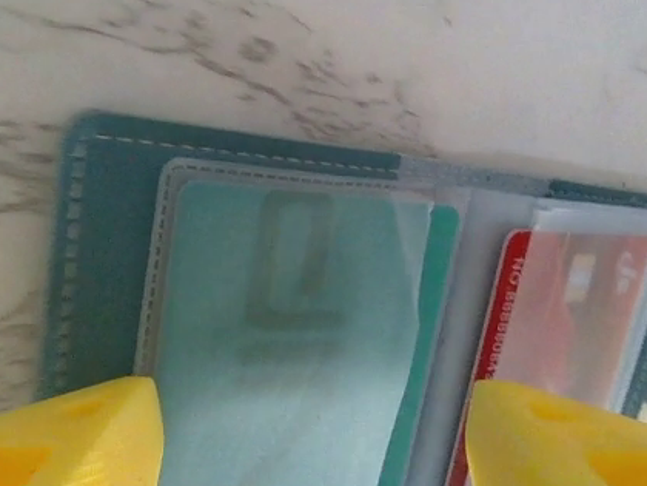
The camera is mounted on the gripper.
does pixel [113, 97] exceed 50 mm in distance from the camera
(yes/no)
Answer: Yes
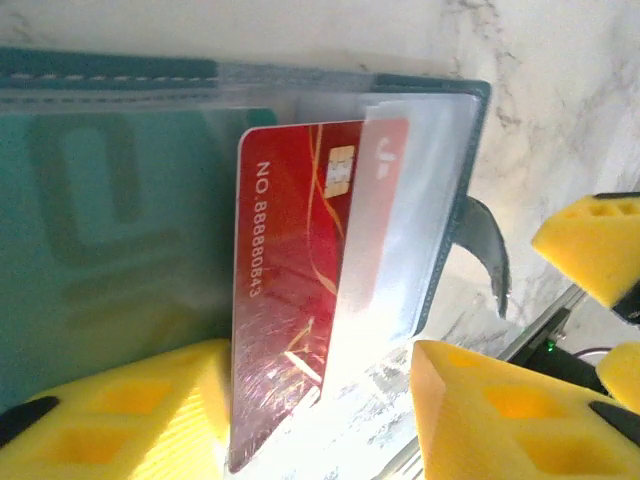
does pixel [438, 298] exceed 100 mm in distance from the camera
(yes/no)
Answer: Yes
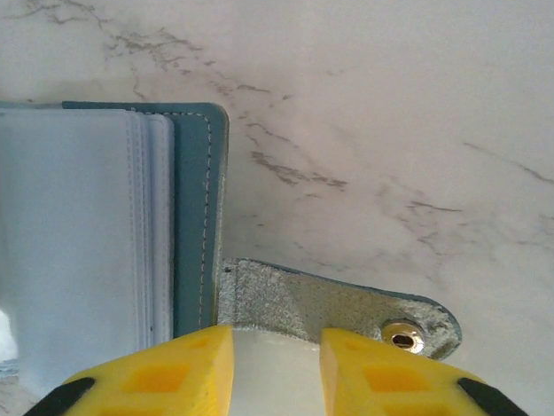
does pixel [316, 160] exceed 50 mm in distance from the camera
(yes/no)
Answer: Yes
